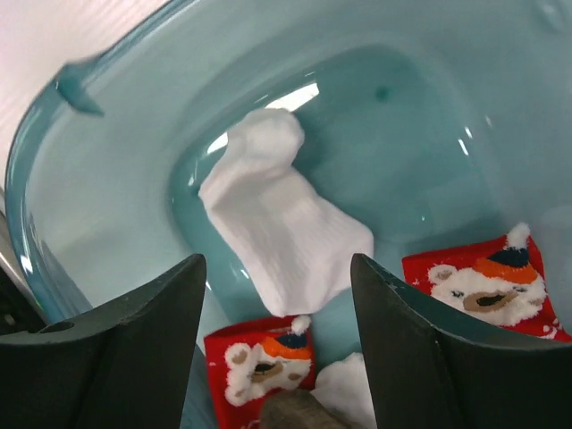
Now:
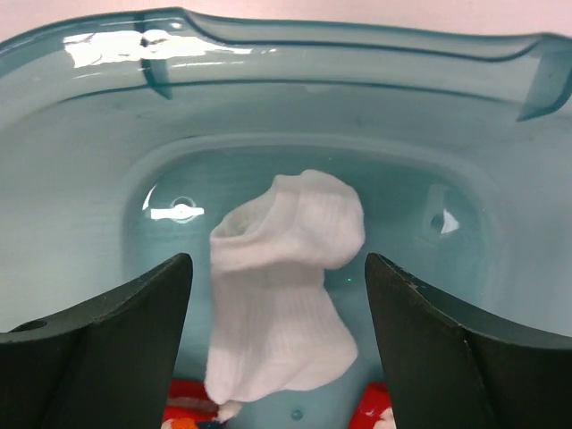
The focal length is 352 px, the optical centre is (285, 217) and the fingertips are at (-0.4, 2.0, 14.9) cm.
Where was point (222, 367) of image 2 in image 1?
[266, 288]
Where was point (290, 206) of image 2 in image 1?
[239, 144]
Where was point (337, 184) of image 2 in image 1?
[265, 112]
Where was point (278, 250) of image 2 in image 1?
[234, 174]
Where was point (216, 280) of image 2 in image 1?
[212, 217]
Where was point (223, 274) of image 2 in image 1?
[212, 210]
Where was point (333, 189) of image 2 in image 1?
[265, 117]
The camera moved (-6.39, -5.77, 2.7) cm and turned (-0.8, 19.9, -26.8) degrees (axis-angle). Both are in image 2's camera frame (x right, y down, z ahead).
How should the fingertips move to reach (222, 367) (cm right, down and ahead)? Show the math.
Same point in image 1: (266, 288)
Lens distortion: small
With the camera's turn undone = (266, 288) rotated by (0.8, -19.9, 26.8) degrees = (107, 242)
Disparity in y = 242 − 367 = -125 px
Pixels from centre = 242 − 217 = 25 px
Depth = (focal length × move down − pixels from centre × move ahead) ÷ disparity = (352 × (-5.77) − 25 × 2.7) ÷ (-125) = (-2031.04 − 67.5) ÷ (-125) = -2098.54 ÷ (-125) = 16.8 cm
Right of the camera = (x − centre x) × depth ÷ focal length = (222 − 285) × 16.8 ÷ 352 = -3.0 cm
Down from the camera = (y − centre y) × depth ÷ focal length = (367 − 217) × 16.8 ÷ 352 = 7.2 cm
Offset = (right, down, depth) − fingertips = (-3.0, 7.2, 16.8) − (-0.4, 2.0, 14.9) = (-2.6, 5.2, 1.9) cm
Between the fingers? no
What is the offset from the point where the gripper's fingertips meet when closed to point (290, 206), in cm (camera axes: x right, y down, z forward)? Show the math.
Same point in image 1: (239, 144)
Lens distortion: small
With the camera's turn undone = (239, 144) rotated by (0.8, -19.9, 26.8) degrees = (153, 88)
Disparity in x = 153 − 290 = -137 px
Pixels from centre = 153 − 285 = -132 px
Depth = (focal length × move right − pixels from centre × move ahead) ÷ disparity = (352 × (-6.39) − (-132) × 2.7) ÷ (-137) = (-2249.28 − (-356.4)) ÷ (-137) = -1892.88 ÷ (-137) = 13.8 cm
Right of the camera = (x − centre x) × depth ÷ focal length = (290 − 285) × 13.8 ÷ 352 = 0.2 cm
Down from the camera = (y − centre y) × depth ÷ focal length = (206 − 217) × 13.8 ÷ 352 = -0.4 cm
Offset = (right, down, depth) − fingertips = (0.2, -0.4, 13.8) − (-0.4, 2.0, 14.9) = (0.6, -2.4, -1.1) cm
Between the fingers? no
